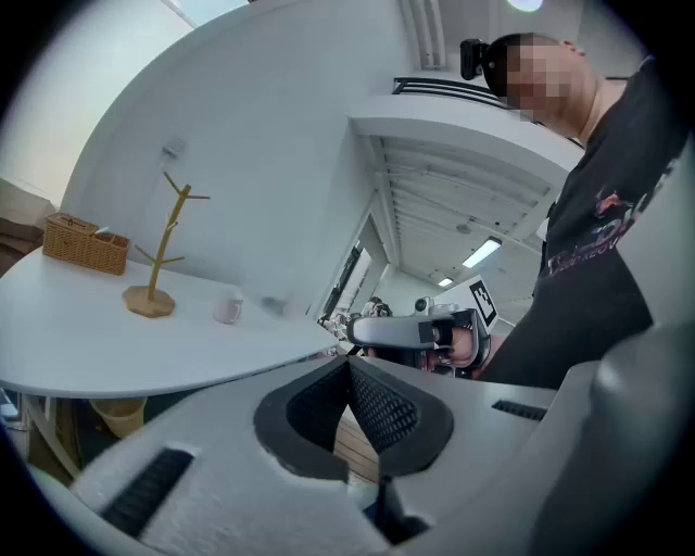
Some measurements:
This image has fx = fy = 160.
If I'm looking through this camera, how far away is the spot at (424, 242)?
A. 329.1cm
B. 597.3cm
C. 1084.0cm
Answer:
A
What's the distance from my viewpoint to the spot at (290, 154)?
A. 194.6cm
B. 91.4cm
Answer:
B
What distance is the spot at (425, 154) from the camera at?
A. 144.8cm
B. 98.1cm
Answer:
A
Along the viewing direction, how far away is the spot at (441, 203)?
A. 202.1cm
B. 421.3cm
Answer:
A
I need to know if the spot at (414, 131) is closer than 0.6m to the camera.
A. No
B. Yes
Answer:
A
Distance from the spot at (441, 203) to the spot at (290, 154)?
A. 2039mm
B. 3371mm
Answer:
A
